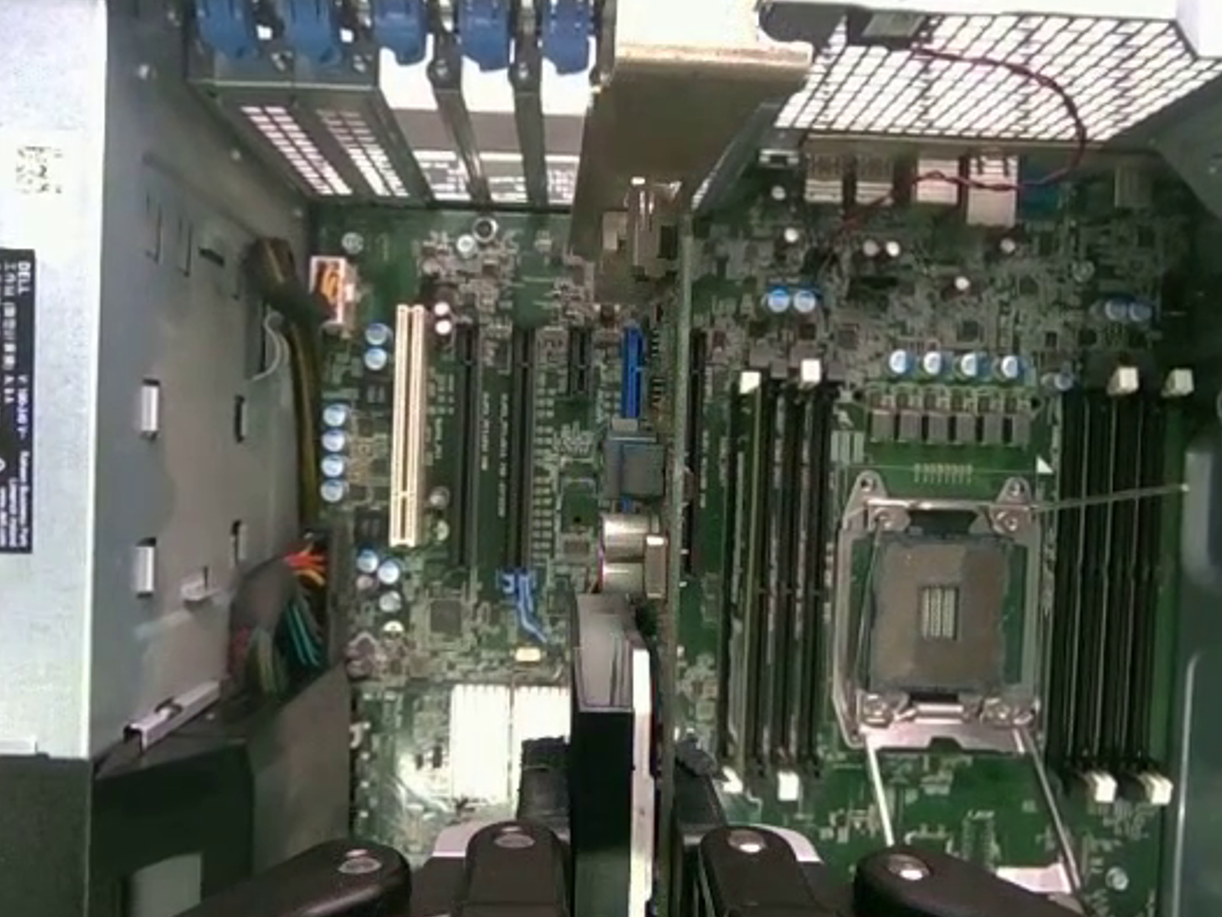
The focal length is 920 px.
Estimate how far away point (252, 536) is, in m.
0.292
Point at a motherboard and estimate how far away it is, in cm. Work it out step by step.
Pixel: (911, 408)
Edges: (350, 547), (1174, 553)
Apparent size = √((1174 - 350)² + (553 - 547)²) = 824 px
Real size ≈ 30.6 cm
Depth = focal length · real size / apparent size = 920 · 30.6 / 824 = 34.2 cm
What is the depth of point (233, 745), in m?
0.222
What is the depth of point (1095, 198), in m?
0.334
